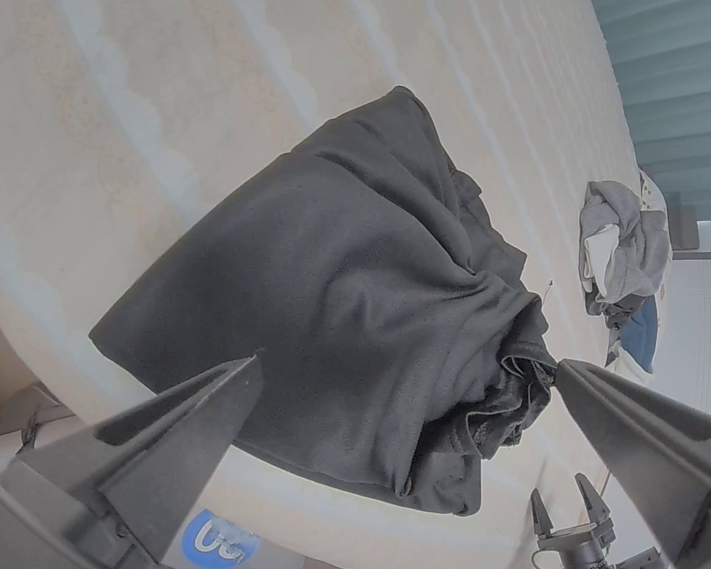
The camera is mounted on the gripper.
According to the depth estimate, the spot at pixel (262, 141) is 14.3 centimeters from the camera.
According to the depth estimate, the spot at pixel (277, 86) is 14.1 centimeters from the camera.
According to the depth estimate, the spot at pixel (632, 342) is 55.1 centimeters from the camera.
